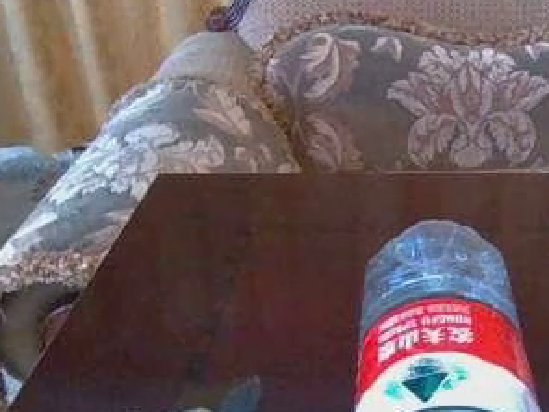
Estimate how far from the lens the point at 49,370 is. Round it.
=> 1 foot
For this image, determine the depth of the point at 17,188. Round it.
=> 8 feet
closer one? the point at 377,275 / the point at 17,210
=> the point at 377,275
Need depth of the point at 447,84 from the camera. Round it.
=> 4 feet
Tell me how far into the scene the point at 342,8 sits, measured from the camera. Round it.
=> 5 feet
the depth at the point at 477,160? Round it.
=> 4 feet
